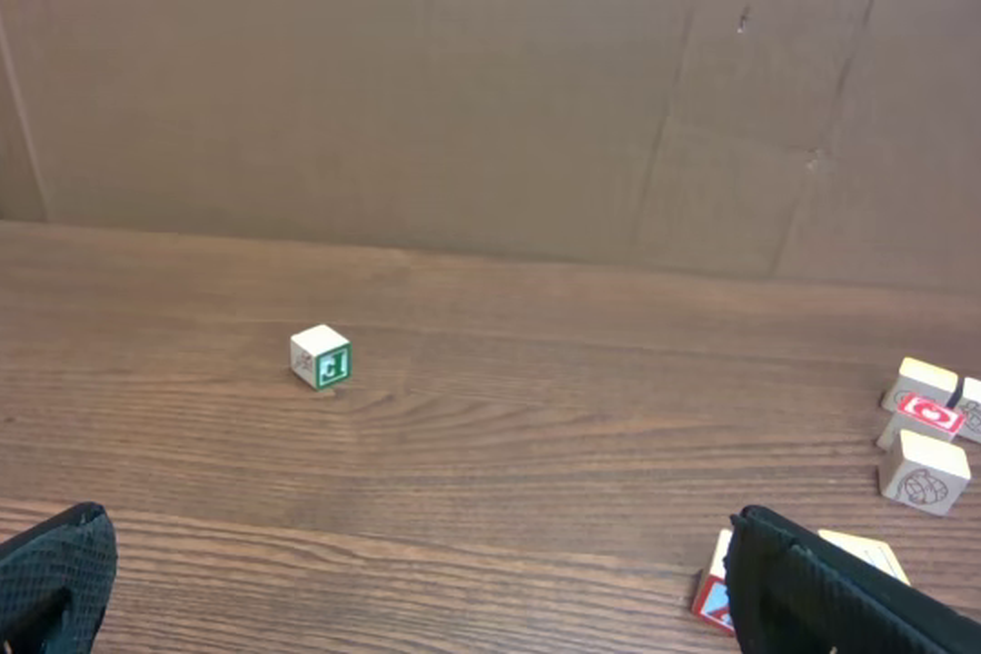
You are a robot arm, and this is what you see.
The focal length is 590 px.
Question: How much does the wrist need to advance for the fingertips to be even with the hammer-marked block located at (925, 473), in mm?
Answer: 184

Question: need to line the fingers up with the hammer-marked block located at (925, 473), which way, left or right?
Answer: right

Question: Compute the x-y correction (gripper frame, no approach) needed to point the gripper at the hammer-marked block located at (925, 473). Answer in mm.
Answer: 283 right; 141 down

